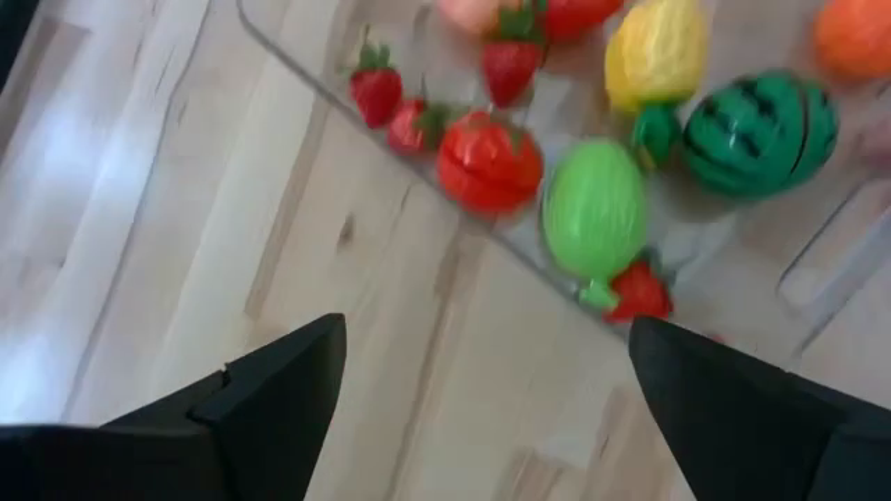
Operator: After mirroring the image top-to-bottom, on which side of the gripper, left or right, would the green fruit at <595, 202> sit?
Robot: right
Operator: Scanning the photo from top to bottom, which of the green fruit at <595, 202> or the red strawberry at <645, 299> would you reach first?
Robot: the green fruit
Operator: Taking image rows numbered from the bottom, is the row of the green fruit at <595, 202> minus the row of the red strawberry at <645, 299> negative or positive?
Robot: positive
